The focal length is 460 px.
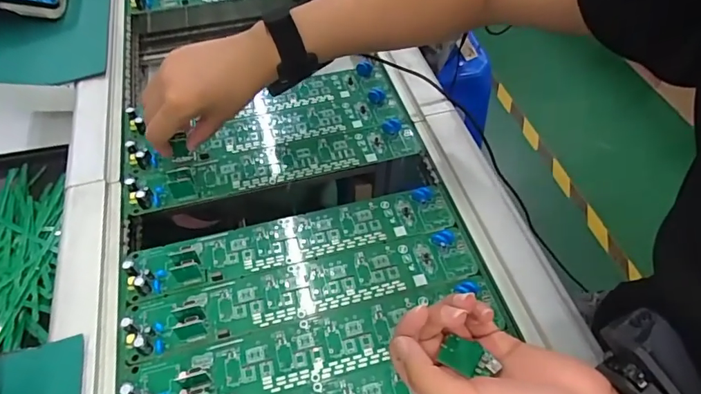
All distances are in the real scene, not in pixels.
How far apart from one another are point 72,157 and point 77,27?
0.263m

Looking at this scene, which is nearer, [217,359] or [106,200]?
[217,359]

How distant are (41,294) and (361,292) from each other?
1.083ft

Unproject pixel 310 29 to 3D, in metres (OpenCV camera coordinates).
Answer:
(-0.033, -0.140, 0.386)

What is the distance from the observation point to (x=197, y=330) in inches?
14.00

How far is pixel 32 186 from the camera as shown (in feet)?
1.936

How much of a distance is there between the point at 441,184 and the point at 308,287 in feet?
0.541

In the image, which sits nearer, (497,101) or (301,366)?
(301,366)

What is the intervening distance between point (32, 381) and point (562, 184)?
1.509 metres

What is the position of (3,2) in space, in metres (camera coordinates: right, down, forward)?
(-0.426, -0.239, 0.566)

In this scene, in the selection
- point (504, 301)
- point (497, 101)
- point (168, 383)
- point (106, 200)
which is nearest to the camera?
point (168, 383)

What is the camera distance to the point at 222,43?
39.0 cm

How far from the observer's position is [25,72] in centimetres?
63.8

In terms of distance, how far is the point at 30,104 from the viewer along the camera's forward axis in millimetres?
526

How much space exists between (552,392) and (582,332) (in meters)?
0.136

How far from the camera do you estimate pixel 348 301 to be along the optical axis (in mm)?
371

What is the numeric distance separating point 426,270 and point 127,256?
0.257 m

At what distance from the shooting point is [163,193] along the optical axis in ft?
1.421

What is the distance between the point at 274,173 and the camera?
0.453 m

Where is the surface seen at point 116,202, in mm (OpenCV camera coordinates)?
(-219, 5, 431)

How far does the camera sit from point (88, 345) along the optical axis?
1.109ft

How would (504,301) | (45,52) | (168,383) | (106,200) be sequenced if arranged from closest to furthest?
(168,383)
(504,301)
(106,200)
(45,52)

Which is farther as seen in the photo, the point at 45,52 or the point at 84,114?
the point at 45,52
